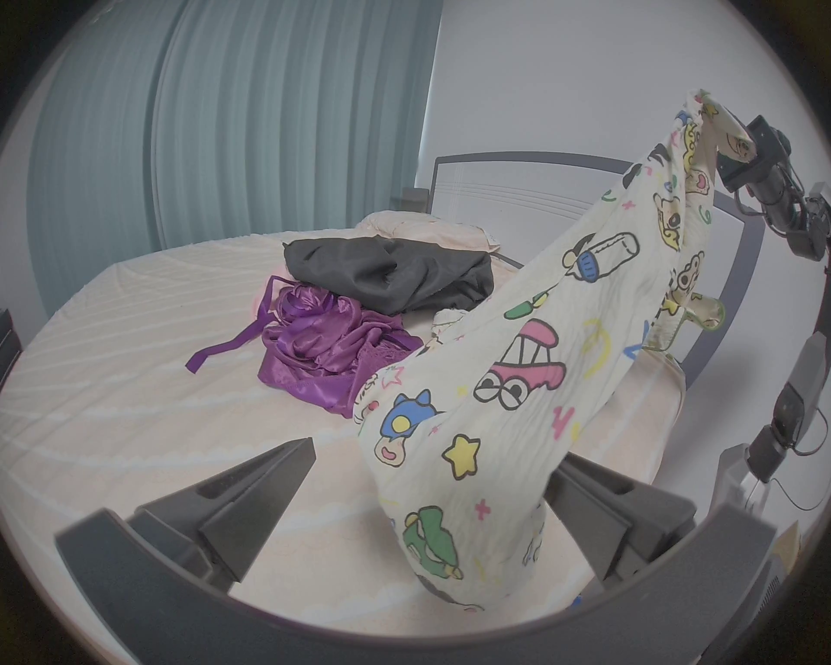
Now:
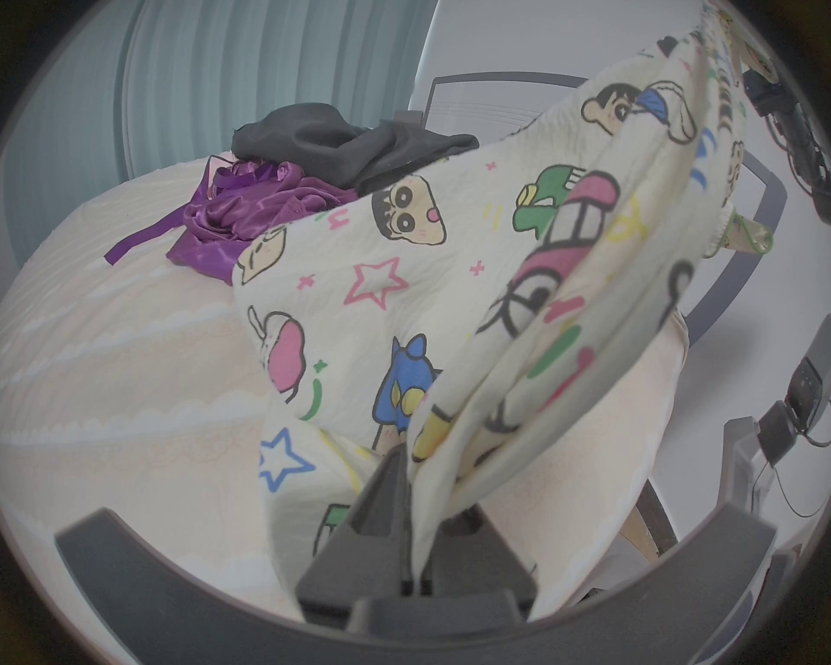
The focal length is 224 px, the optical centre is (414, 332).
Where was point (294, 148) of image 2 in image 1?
[355, 289]
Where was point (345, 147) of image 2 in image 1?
[393, 285]
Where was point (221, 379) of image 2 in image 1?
[352, 487]
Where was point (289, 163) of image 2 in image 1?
[349, 298]
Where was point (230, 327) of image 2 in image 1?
[344, 449]
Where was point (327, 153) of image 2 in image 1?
[381, 293]
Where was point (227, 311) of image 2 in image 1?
[336, 436]
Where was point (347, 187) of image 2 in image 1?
[395, 314]
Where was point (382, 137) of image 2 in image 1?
[419, 272]
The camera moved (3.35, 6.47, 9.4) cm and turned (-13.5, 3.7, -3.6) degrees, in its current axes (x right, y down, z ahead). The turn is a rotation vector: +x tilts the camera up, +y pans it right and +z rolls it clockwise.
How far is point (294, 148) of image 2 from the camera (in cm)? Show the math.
Match in image 1: (355, 289)
Lens distortion: too large to triangulate
Depth by eye ≈ 18.2 cm
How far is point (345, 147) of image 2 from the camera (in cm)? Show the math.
Match in image 1: (393, 285)
Lens distortion: too large to triangulate
Depth by eye ≈ 20.1 cm
